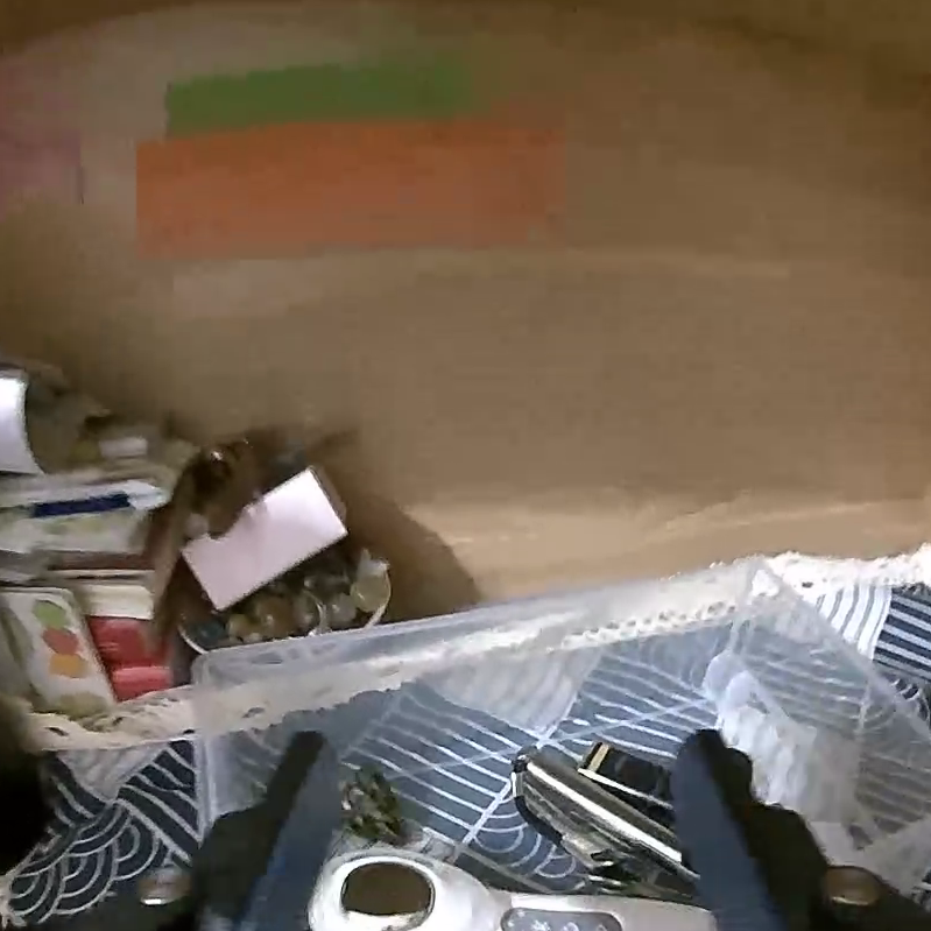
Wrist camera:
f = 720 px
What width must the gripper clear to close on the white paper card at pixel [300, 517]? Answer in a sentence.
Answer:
The white paper card at pixel [300, 517] has a width of 0.033 m.
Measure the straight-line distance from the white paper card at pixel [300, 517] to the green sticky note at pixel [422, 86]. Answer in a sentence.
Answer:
The white paper card at pixel [300, 517] and the green sticky note at pixel [422, 86] are 0.207 m apart.
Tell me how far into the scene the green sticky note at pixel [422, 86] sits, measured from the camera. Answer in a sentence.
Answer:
Seen from the camera, the green sticky note at pixel [422, 86] lies at a depth of 0.274 m.
